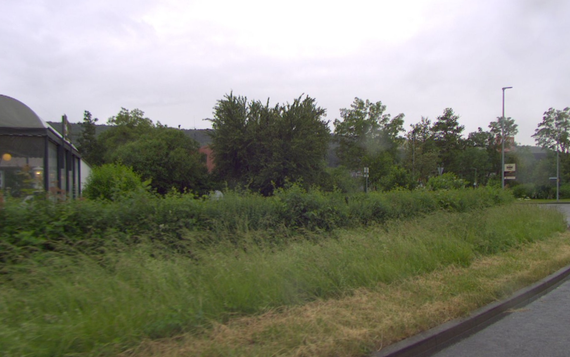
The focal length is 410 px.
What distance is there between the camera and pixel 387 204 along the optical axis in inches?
412

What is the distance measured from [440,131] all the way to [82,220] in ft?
269

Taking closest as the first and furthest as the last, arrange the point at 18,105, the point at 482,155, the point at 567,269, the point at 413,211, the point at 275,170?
1. the point at 567,269
2. the point at 413,211
3. the point at 18,105
4. the point at 275,170
5. the point at 482,155

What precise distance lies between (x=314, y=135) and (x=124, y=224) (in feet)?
67.9

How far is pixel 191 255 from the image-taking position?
6.46 metres

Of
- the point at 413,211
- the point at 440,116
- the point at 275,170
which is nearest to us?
the point at 413,211

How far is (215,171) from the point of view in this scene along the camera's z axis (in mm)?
26045

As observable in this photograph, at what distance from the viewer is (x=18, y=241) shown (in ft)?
15.6

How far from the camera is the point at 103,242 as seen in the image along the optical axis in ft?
16.8

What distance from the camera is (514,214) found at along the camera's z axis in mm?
12666

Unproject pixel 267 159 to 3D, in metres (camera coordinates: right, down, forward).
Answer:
(-1.11, -1.15, 25.85)

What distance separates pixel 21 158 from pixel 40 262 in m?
10.3

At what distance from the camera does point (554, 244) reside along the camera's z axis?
1121 centimetres

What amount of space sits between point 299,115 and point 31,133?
60.2 feet

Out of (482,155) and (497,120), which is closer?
(482,155)

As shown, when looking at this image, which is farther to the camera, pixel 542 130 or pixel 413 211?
pixel 542 130

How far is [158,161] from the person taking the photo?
2265cm

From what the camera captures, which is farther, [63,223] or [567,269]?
[567,269]

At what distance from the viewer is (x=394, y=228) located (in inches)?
332

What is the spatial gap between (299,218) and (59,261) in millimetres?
4707

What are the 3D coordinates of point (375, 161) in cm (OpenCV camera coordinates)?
(1133, -203, 5281)

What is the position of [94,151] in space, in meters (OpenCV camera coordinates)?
(-36.73, -4.96, 77.06)

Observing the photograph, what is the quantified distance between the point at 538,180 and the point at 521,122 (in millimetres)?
18381
